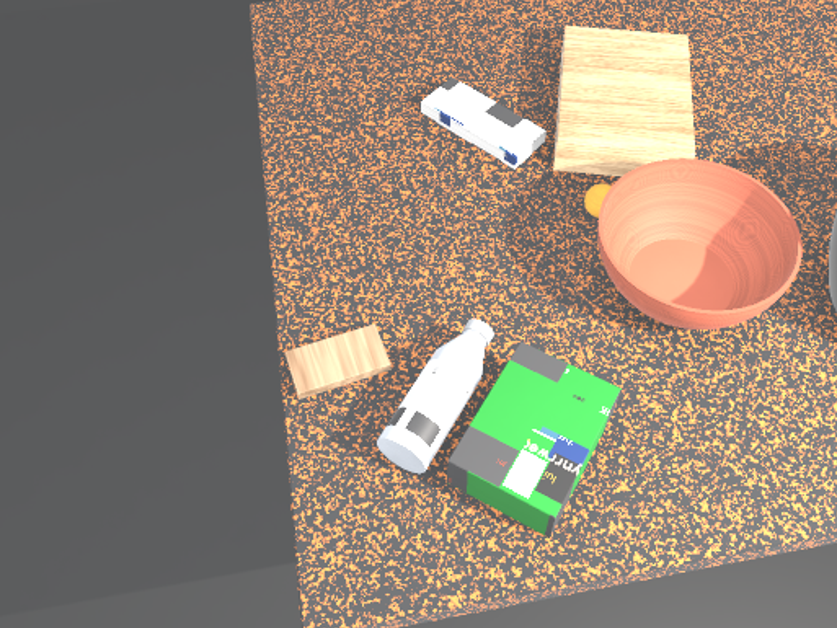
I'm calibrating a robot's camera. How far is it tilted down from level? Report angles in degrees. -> 56°
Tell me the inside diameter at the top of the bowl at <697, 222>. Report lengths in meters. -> 0.20 m
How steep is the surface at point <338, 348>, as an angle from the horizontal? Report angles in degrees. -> 0°
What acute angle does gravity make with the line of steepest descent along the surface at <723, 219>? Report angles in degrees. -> 34°
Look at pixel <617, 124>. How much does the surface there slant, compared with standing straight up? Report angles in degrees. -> 90°
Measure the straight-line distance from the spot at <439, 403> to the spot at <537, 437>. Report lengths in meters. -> 0.10 m
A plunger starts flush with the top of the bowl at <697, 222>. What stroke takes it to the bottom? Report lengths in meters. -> 0.08 m
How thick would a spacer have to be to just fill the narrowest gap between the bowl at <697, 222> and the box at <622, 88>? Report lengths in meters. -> 0.05 m
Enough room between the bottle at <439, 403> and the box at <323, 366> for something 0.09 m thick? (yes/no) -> No
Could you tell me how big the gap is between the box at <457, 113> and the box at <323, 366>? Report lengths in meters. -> 0.28 m
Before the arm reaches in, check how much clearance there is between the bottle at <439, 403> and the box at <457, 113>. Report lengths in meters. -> 0.25 m
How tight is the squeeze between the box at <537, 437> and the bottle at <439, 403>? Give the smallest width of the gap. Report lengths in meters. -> 0.02 m
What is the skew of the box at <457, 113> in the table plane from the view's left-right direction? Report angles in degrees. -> 42°
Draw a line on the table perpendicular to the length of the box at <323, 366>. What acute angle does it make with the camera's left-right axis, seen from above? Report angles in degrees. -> 72°
